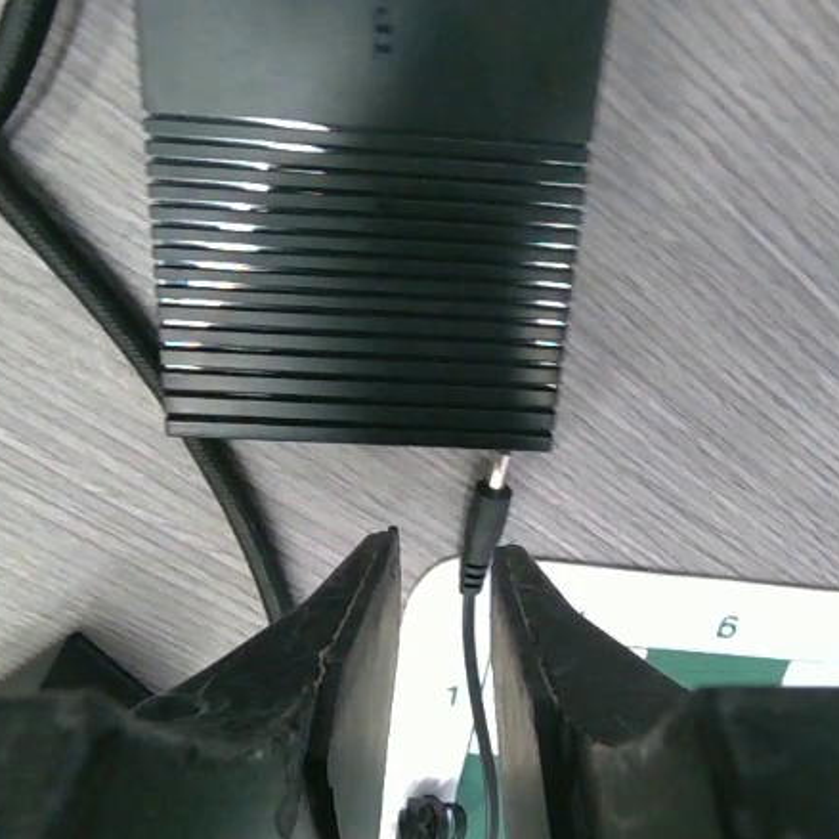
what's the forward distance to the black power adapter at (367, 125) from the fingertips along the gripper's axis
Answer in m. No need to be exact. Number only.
0.03
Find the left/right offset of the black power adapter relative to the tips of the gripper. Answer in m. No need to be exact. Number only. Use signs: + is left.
0.01
